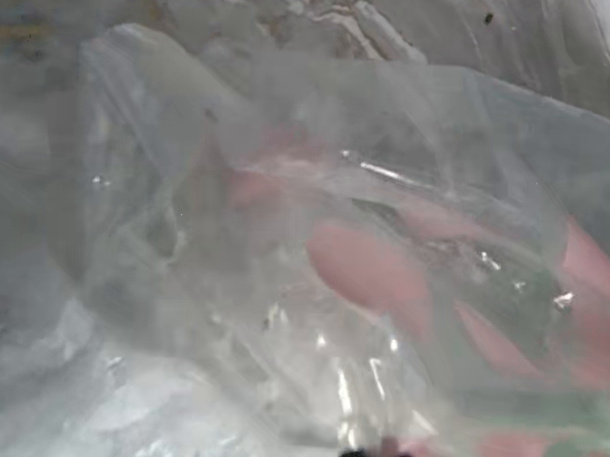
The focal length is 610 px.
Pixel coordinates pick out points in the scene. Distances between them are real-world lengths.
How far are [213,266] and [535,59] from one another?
14.8 centimetres

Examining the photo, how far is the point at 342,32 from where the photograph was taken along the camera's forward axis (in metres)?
0.153

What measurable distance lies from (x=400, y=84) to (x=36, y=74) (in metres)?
0.094

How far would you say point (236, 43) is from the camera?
0.438ft

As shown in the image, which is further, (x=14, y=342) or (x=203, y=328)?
(x=203, y=328)

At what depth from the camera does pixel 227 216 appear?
0.449 feet

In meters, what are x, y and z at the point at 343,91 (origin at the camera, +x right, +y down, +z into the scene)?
(0.010, -0.034, 0.155)

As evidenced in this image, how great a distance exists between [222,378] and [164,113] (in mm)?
55

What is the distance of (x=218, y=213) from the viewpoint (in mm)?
135

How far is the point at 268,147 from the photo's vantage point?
14.2 centimetres

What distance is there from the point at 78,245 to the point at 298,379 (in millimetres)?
62

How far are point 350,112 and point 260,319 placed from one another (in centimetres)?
5.3

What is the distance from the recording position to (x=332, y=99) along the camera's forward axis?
153mm

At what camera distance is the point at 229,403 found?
5.56 inches

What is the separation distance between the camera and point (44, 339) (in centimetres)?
11.6

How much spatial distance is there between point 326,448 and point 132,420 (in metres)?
0.054

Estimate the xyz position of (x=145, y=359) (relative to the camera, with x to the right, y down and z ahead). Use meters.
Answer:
(-0.030, 0.023, 0.128)

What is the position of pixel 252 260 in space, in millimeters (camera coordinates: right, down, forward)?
(-11, 6, 142)

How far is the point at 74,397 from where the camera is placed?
0.394 feet
